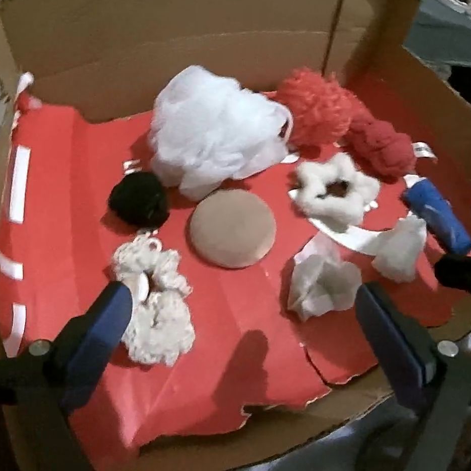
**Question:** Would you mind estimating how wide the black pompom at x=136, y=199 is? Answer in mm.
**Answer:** 38 millimeters

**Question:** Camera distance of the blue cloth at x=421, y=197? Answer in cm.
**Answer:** 22.3 centimeters

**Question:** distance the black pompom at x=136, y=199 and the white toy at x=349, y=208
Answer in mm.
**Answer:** 137 millimeters

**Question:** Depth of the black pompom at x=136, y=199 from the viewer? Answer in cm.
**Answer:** 17.4 centimeters

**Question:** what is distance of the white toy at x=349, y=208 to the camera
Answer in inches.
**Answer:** 7.9 inches

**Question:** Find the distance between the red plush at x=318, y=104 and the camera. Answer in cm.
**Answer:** 21.7 centimeters

